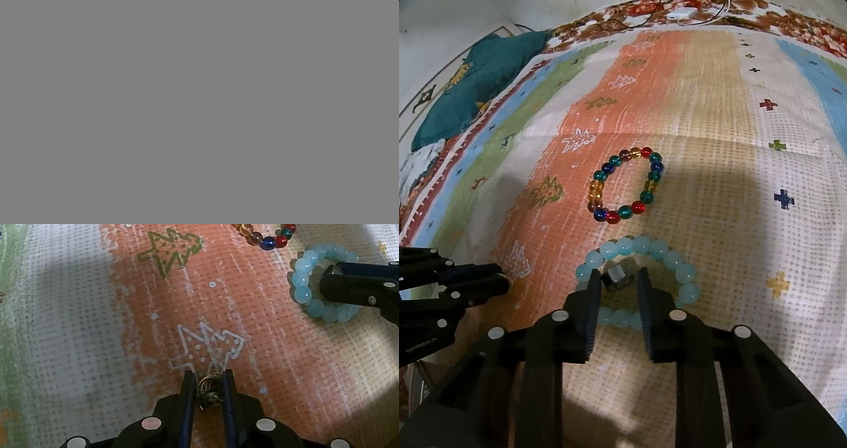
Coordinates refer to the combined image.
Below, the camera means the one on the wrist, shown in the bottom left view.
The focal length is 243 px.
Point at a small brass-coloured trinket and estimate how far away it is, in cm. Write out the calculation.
Pixel: (209, 390)
Edge pixels: (208, 374), (209, 406)
Size in the image = √((209 - 208)² + (406 - 374)²) = 32 px
Real size ≈ 1.7 cm
Distance from the camera = focal length × real size / size in the image = 243 × 1.7 / 32 = 12.9 cm
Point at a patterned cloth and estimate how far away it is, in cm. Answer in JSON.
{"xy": [45, 296], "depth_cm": 12.9}
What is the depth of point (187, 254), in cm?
15.0
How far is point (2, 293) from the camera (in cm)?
12.6
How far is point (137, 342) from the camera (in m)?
0.127
